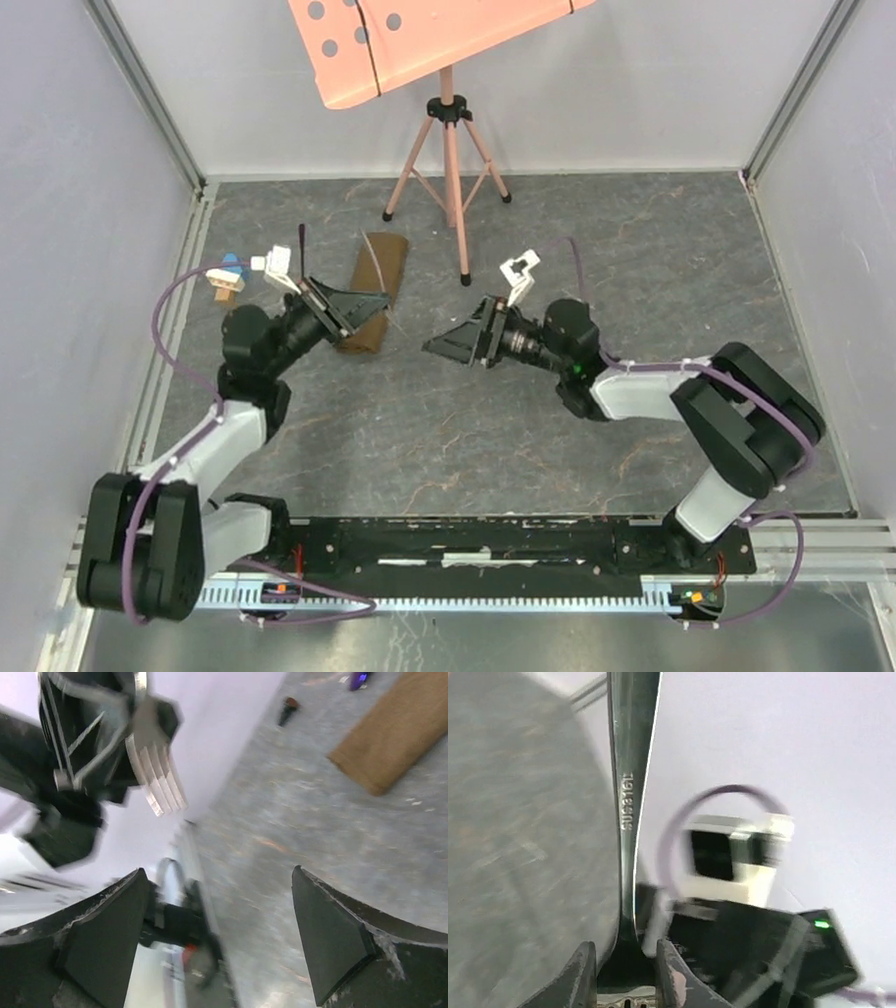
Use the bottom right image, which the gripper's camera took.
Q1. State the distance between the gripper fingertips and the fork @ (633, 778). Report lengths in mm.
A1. 60 mm

